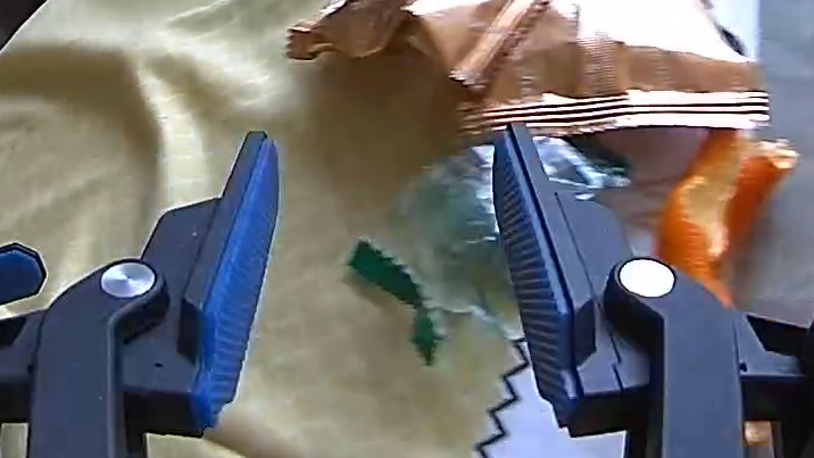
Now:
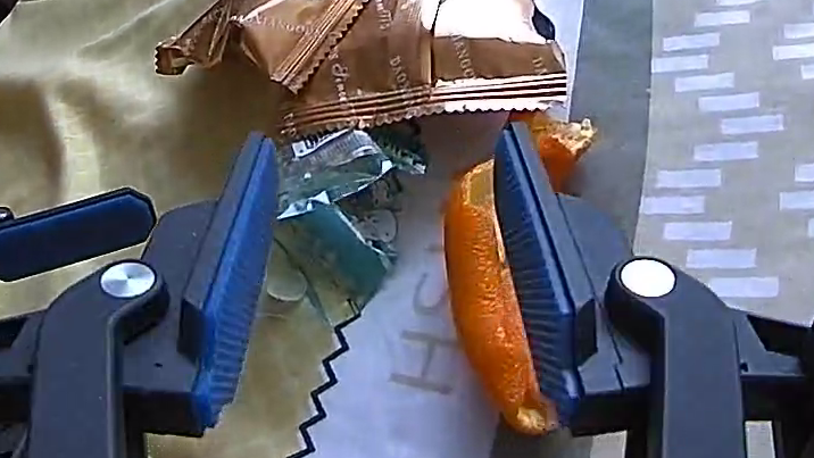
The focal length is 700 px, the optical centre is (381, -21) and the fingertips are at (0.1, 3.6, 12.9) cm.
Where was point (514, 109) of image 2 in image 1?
[713, 125]
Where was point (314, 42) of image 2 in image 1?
[496, 41]
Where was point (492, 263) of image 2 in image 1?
[711, 278]
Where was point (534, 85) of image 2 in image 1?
[735, 103]
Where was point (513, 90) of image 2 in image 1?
[713, 106]
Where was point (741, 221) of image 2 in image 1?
out of view
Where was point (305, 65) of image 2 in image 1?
[488, 64]
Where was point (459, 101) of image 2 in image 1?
[659, 114]
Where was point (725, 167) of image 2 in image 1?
out of view
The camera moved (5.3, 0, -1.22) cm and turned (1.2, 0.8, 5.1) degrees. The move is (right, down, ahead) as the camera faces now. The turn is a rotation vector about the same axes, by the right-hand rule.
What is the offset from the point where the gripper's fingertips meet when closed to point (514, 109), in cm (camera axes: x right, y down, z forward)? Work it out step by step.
In image 1: (713, 125)
Lens distortion: too large to triangulate
Depth: about 17.6 cm
Right of the camera = (x - centre x) * depth / focal length = (514 - 381) * 17.6 / 700 = 3.3 cm
Down from the camera = (y - centre y) * depth / focal length = (109 - (-21)) * 17.6 / 700 = 3.3 cm
From the fingertips = (right, down, depth) - fingertips = (3.3, 3.3, 17.6) - (0.1, 3.6, 12.9) = (3.2, -0.3, 4.7) cm
Between the fingers? no
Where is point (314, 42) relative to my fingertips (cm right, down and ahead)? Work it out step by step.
In image 1: (496, 41)
Lens distortion: small
With the camera's turn undone = (496, 41) rotated by (-1.2, -0.8, -5.1) degrees = (492, 46)
Parallax in x = 492 - 314 = 178 px
Pixels from centre = 492 - 381 = 111 px
Depth = (focal length * move right - pixels from centre * move ahead) / parallax = (700 * 5.3 - 111 * (-1.22)) / 178 = (3710 - (-135.42)) / 178 = 3845.42 / 178 = 21.6 cm
Right of the camera = (x - centre x) * depth / focal length = (314 - 381) * 21.6 / 700 = -2.1 cm
Down from the camera = (y - centre y) * depth / focal length = (42 - (-21)) * 21.6 / 700 = 1.9 cm
From the fingertips = (right, down, depth) - fingertips = (-2.1, 1.9, 21.6) - (0.1, 3.6, 12.9) = (-2.2, -1.7, 8.7) cm
Between the fingers? no
